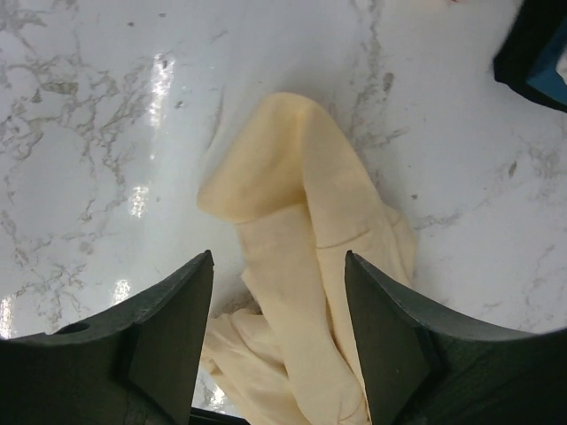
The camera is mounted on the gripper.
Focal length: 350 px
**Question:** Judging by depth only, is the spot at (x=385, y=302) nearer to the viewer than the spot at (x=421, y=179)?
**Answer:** Yes

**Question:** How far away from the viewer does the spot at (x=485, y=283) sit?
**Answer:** 32.4cm

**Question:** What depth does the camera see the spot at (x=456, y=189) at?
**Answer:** 28.6cm

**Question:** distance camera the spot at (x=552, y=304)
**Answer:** 33.4cm

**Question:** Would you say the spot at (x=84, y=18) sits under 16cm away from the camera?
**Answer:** No

